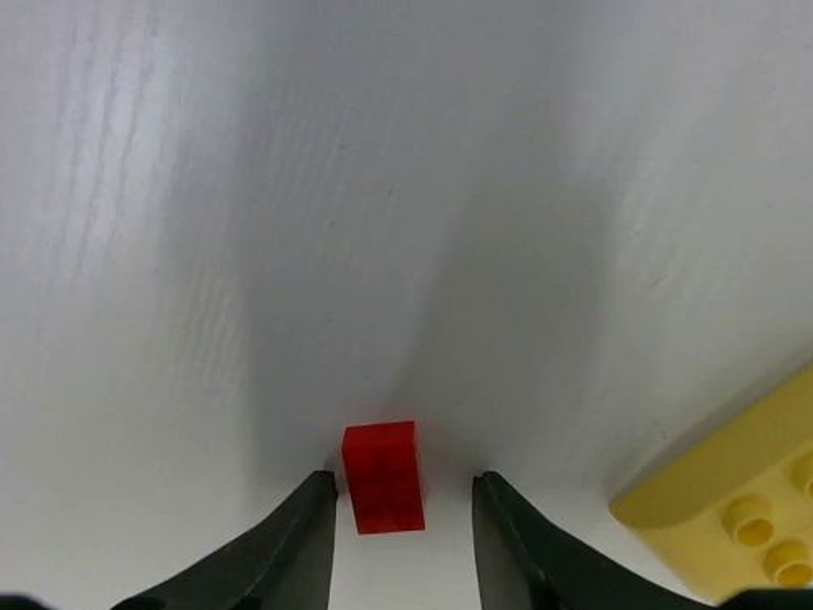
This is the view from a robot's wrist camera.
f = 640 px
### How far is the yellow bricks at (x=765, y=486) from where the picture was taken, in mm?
126

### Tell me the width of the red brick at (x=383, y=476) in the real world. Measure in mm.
17

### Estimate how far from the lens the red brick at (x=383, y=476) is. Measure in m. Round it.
0.14

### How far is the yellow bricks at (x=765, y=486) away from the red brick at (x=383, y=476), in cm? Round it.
8

